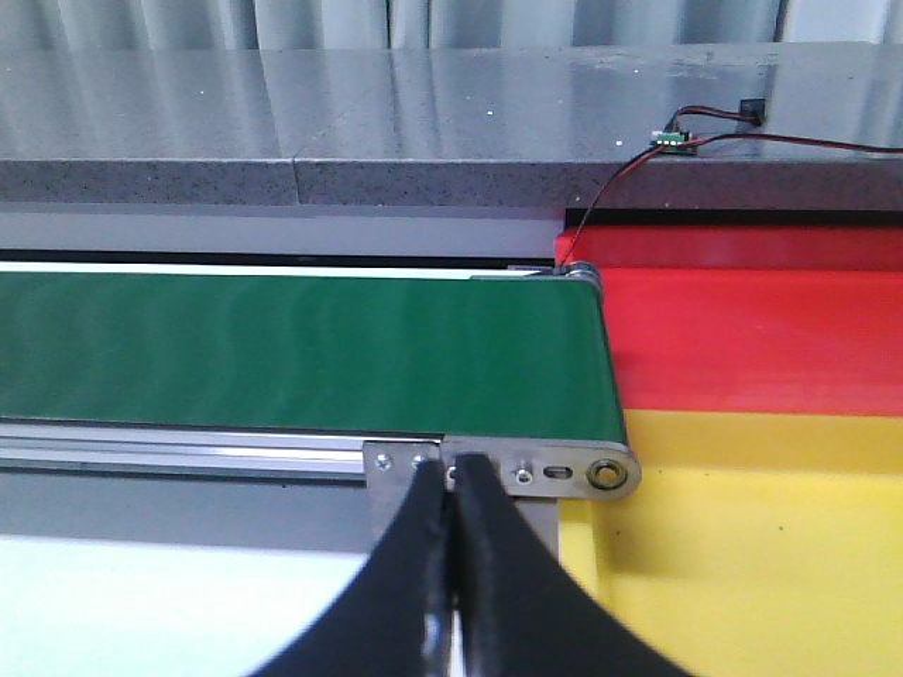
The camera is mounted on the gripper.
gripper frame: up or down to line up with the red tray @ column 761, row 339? down
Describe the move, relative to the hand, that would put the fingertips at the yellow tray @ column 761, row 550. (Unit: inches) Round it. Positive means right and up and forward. +5, -5, +6
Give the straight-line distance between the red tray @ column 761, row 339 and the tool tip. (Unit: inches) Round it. 16
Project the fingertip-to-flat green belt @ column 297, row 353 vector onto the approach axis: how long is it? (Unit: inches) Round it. 9
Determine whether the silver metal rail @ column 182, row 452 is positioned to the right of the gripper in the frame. no
